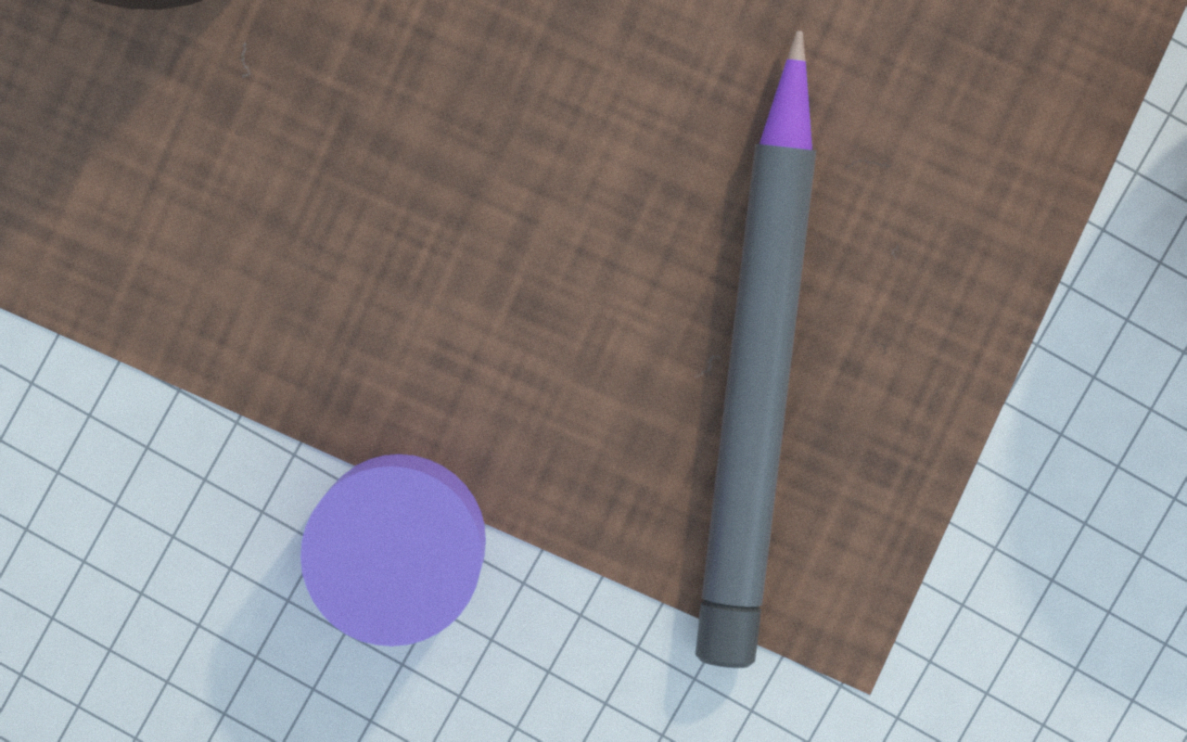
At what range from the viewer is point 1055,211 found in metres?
0.525

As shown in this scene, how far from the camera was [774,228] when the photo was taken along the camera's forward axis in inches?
20.24

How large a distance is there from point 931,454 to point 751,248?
5.0 centimetres

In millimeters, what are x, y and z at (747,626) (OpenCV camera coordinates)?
(27, 45, 520)

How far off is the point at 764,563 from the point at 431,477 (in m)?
0.061

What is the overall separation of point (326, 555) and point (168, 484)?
39mm

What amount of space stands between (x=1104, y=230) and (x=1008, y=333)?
0.081 feet

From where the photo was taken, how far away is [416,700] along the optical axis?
20.90 inches

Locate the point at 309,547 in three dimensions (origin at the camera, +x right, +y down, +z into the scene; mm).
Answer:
(-48, 30, 507)

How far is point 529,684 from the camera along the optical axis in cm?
53.1

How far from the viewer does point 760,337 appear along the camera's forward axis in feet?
1.691

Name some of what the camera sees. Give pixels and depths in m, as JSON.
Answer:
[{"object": "pen", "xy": [759, 376], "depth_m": 0.516}]

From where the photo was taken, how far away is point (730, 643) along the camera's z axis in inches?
20.43

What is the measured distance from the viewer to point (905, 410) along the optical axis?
0.527m

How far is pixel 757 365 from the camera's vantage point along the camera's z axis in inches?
20.30
